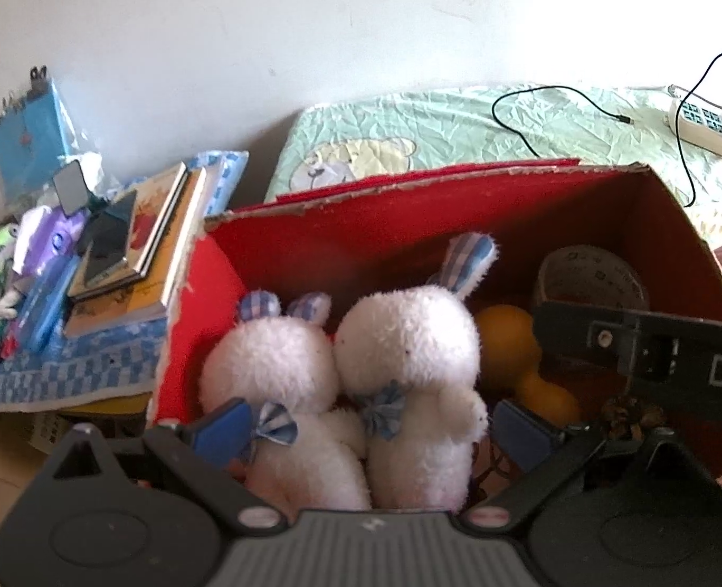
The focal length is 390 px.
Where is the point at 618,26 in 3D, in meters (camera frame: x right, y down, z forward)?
(0.393, -0.424, 0.404)

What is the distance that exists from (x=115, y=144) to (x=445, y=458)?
76.5 centimetres

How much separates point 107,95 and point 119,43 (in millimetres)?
106

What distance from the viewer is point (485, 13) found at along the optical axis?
43.6 cm

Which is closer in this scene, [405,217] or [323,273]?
[405,217]

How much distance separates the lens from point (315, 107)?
0.573 meters

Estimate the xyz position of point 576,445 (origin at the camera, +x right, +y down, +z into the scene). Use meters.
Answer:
(0.051, 0.036, 0.079)

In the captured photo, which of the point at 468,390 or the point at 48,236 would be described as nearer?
the point at 468,390

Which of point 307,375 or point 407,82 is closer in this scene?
point 307,375

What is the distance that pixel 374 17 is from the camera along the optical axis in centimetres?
45.7

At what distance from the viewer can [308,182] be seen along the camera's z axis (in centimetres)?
44.6

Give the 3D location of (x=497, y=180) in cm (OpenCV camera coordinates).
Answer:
(7.7, -6.5, 20.9)

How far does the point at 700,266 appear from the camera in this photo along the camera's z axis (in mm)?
153

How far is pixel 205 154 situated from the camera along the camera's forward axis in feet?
1.842

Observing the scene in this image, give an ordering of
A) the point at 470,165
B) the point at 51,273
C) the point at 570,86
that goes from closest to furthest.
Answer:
the point at 470,165 → the point at 51,273 → the point at 570,86

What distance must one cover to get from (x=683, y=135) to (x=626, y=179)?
1.249 ft

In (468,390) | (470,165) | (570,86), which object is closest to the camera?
(468,390)

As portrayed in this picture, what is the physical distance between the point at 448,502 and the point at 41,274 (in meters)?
0.616

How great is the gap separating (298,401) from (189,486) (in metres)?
0.110

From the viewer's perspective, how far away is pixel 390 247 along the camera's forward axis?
24.8 centimetres

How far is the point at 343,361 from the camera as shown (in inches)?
7.29

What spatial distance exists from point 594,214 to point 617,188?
0.025 m

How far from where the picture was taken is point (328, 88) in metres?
0.552
